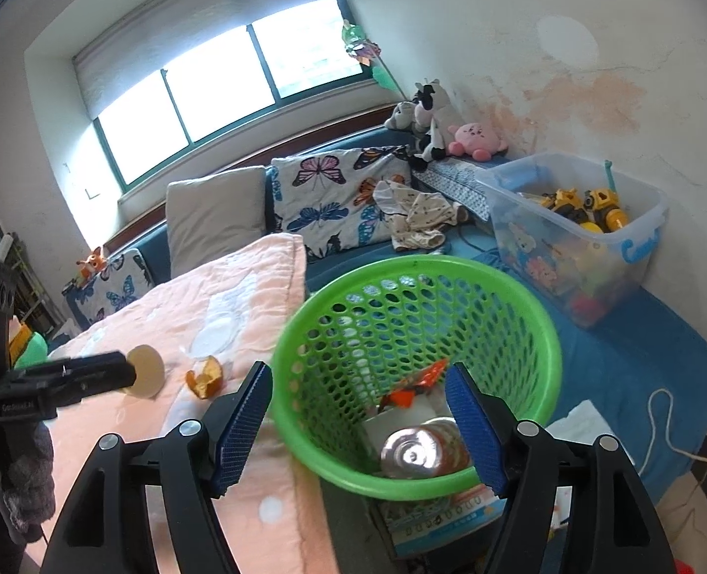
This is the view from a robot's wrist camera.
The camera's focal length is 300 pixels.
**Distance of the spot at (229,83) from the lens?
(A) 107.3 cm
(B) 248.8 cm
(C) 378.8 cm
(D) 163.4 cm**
D

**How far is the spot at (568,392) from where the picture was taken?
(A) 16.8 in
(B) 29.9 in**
A

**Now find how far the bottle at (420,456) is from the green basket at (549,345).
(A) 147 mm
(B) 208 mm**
A

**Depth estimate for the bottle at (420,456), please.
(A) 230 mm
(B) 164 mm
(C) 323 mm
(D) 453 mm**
A

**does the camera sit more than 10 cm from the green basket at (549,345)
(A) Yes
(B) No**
A

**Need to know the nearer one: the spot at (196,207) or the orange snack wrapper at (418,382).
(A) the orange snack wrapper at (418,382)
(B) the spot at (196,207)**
A

